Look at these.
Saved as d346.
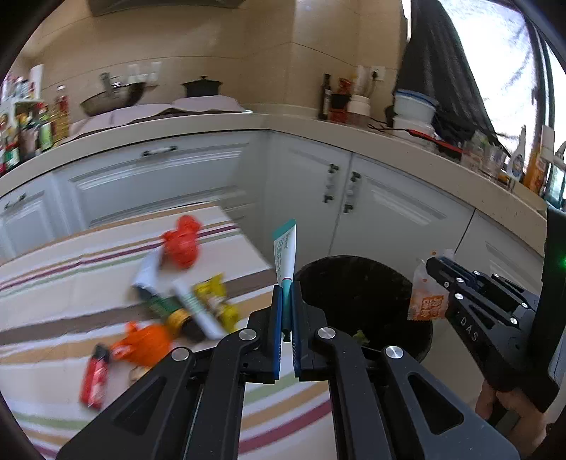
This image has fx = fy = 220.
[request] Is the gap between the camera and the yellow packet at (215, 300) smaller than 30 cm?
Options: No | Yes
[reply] Yes
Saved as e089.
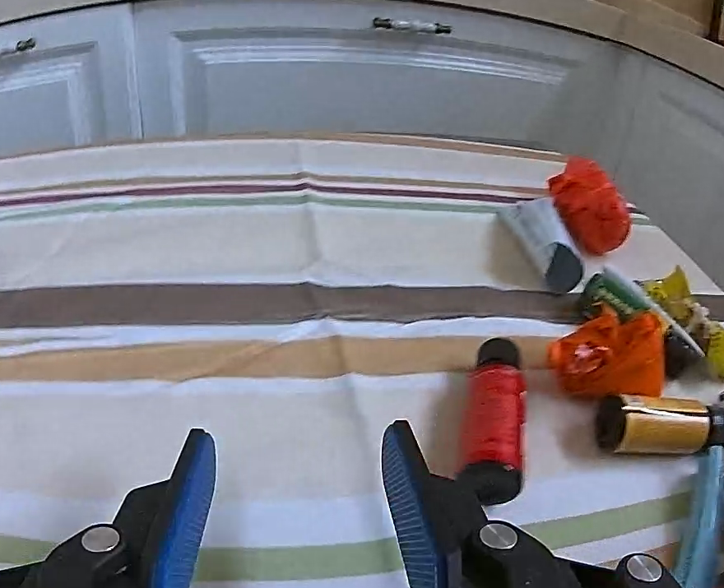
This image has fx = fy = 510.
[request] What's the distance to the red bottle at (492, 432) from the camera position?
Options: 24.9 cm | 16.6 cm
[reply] 16.6 cm
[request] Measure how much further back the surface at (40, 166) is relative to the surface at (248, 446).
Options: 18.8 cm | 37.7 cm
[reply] 18.8 cm
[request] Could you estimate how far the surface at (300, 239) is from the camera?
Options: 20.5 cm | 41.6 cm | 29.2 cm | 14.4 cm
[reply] 29.2 cm
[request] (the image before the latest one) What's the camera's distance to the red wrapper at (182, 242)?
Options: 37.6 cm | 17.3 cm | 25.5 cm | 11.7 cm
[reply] 25.5 cm
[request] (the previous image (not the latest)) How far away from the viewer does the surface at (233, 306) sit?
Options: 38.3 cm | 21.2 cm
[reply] 21.2 cm
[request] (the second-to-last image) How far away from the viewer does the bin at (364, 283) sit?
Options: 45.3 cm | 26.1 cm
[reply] 45.3 cm
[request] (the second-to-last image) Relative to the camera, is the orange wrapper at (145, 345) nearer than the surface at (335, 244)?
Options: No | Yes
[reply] Yes
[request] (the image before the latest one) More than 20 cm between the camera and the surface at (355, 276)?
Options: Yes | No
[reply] Yes
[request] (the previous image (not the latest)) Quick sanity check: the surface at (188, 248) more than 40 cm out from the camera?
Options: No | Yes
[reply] No
